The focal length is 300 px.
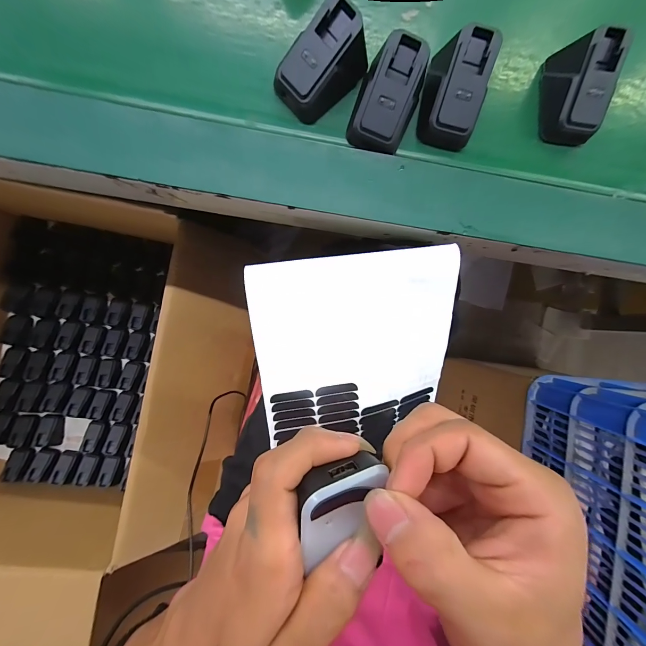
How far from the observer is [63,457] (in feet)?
2.16

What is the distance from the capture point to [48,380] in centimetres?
65.4

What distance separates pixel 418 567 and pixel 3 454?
0.91m

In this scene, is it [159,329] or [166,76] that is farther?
[166,76]

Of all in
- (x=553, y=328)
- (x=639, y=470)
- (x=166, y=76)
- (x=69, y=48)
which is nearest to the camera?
(x=639, y=470)

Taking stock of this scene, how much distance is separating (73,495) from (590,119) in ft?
3.22

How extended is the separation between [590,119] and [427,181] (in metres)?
0.13

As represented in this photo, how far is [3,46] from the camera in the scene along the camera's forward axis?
1040 mm

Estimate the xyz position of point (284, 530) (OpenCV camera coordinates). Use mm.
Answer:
(-15, 82, 120)

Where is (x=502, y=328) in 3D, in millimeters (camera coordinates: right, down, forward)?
(633, 18, 1072)

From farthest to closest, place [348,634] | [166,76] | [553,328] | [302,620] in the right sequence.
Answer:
[166,76] > [553,328] > [348,634] > [302,620]

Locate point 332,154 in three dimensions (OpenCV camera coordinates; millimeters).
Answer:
(8, -132, 239)

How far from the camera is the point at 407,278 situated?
0.25 meters

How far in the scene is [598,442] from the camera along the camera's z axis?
464mm

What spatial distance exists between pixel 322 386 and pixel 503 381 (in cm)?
65.3

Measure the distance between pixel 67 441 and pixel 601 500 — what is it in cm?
101.1

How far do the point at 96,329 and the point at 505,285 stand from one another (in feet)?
3.75

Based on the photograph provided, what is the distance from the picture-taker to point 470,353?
114.9 cm

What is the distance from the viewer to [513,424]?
2.339 feet

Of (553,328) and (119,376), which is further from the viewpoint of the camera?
(553,328)

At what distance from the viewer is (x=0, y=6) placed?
1.00m

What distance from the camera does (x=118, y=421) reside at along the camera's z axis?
2.192 feet

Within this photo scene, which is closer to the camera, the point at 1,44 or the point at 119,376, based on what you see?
the point at 119,376
